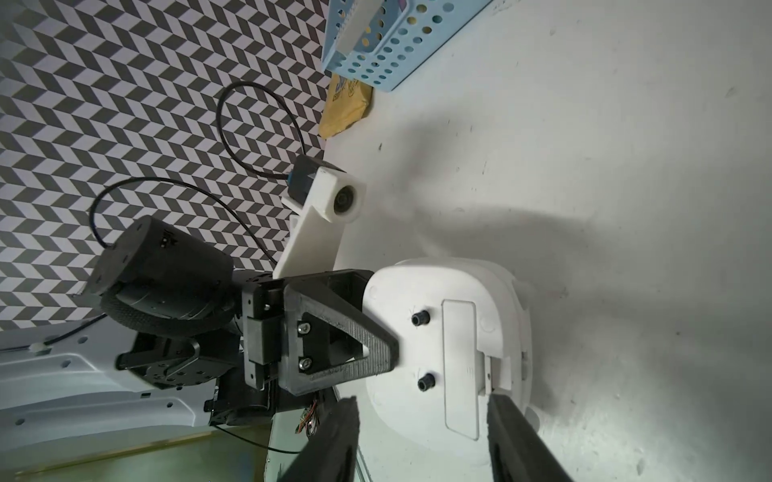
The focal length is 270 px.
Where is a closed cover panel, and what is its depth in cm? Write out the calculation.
Position in the image: (459, 367)
Endpoints: (444, 370), (482, 369)
Size in the image = sqrt((482 - 444)**2 + (370 - 369)**2) = 38 px
Real size ~ 1.6 cm
Depth = focal length * real size / size in the image = 270 * 1.6 / 38 = 11.4 cm
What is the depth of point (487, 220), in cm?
17.1
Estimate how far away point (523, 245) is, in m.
0.148
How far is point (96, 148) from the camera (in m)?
0.448
